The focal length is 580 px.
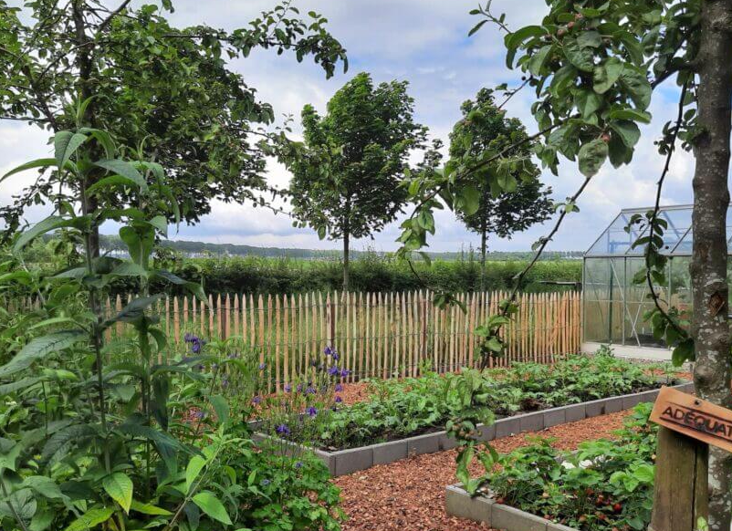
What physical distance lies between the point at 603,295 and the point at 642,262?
1.11m

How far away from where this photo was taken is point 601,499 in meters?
3.57

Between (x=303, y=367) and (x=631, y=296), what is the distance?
7.80 meters

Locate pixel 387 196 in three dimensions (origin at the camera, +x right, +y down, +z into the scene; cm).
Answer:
(57, -182, 1544)

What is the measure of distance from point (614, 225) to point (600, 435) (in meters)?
8.41

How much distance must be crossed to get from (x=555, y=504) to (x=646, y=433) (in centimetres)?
91

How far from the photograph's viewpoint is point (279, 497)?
2.94 meters

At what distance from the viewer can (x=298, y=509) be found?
2864mm

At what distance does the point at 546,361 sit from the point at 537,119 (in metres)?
10.2

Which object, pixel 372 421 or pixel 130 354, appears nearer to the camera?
pixel 130 354

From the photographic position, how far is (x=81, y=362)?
2254 mm

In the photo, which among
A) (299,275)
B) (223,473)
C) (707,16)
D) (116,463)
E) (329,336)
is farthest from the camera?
(299,275)

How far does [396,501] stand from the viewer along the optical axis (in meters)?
4.29

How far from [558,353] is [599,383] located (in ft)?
14.3

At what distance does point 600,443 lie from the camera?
3.78 m

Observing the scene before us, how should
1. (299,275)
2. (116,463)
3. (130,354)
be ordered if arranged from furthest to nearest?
(299,275) > (130,354) > (116,463)

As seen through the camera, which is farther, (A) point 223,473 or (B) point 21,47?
(B) point 21,47

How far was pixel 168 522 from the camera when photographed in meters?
2.12

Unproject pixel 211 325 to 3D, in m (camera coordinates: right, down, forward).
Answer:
(-1.94, 0.75, 7.34)

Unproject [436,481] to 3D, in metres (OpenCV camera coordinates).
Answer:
(0.57, 1.75, 4.69)

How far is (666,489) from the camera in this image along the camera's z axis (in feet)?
4.86

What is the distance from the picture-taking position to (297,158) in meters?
6.24

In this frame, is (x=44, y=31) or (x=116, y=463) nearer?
(x=116, y=463)
